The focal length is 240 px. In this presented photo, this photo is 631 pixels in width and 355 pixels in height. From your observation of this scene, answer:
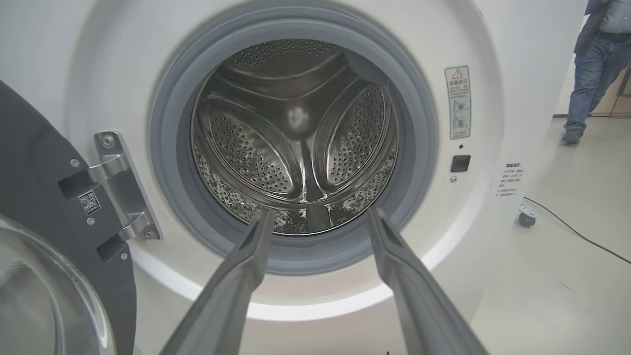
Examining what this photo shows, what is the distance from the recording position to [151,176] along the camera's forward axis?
26.5cm

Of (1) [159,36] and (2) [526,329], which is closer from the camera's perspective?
(1) [159,36]

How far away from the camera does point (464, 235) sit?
0.288 metres

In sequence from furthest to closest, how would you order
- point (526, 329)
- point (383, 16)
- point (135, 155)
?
1. point (526, 329)
2. point (135, 155)
3. point (383, 16)

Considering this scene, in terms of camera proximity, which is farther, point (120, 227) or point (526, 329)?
point (526, 329)

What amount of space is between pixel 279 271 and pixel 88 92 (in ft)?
0.891

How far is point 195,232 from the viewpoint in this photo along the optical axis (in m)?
0.298

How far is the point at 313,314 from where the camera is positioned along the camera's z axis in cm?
32.7

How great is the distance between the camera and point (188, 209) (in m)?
0.292

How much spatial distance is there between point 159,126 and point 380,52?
0.719 feet

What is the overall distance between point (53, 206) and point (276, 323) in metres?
0.271

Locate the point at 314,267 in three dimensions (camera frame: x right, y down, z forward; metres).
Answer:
(0.000, 0.121, 0.303)

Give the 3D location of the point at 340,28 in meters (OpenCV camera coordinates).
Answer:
(0.020, -0.112, 0.186)

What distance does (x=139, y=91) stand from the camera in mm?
219

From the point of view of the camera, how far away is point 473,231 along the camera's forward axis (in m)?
0.288

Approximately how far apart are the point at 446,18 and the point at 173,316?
0.441 metres

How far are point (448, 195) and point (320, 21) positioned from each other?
227 mm

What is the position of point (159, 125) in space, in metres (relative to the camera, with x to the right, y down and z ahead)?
(-0.155, -0.047, 0.237)

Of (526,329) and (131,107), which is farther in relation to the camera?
(526,329)

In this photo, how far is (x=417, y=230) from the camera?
0.292 m

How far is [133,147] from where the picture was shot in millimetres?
246

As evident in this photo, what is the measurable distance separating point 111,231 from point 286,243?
20.1 centimetres

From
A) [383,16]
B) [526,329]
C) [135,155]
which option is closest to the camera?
[383,16]
